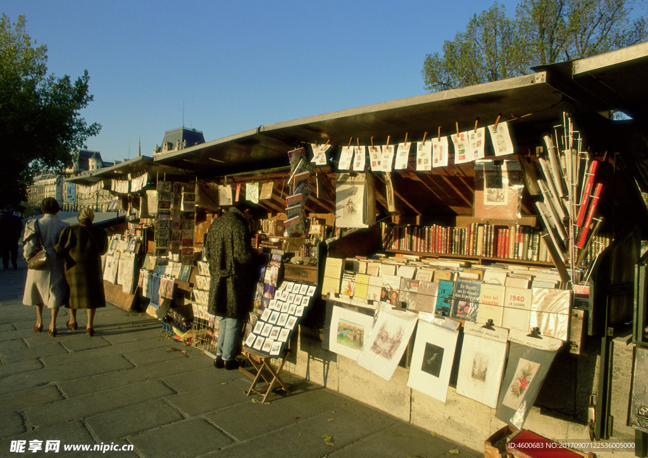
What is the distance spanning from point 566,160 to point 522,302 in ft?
3.33

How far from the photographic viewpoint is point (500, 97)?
2725 mm

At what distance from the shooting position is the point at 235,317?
4.82 m

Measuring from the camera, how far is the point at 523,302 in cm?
295

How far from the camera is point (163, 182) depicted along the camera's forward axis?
6840 mm

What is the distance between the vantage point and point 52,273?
614 cm

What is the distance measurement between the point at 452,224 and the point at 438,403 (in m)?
1.90

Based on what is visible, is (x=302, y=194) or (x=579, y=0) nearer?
(x=302, y=194)

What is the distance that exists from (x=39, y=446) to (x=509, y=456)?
11.4 feet

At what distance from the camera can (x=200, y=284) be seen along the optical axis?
5906 mm

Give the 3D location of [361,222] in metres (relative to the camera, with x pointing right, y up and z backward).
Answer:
(0.37, 0.06, -4.21)

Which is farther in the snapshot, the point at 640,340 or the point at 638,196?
the point at 638,196

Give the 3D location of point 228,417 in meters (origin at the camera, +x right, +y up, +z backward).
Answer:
(-0.87, -1.72, -3.78)

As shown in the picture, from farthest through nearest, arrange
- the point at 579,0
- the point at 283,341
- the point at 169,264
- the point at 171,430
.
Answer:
1. the point at 579,0
2. the point at 169,264
3. the point at 283,341
4. the point at 171,430

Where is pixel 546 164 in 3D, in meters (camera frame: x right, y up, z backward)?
(1.52, 0.44, -2.85)

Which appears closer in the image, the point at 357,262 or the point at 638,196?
the point at 638,196

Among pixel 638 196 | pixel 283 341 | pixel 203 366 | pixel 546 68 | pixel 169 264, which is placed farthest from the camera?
pixel 169 264

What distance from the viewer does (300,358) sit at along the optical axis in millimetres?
4875

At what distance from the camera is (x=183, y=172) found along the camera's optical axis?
7.20 m

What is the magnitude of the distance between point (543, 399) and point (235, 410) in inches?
104

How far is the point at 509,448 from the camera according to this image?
273 centimetres

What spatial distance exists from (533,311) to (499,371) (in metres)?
0.48

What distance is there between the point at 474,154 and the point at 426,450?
7.63 feet
